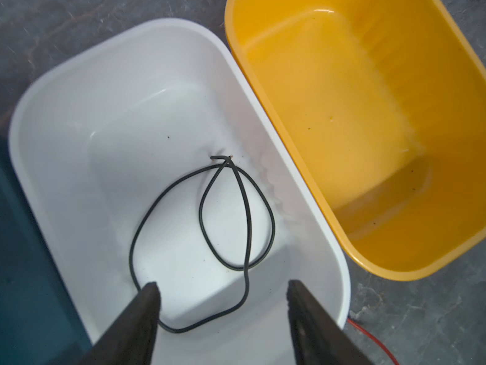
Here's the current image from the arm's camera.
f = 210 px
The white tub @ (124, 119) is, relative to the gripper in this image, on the left.
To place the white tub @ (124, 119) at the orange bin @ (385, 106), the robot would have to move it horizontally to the right in the image.
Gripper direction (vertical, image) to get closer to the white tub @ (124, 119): up.
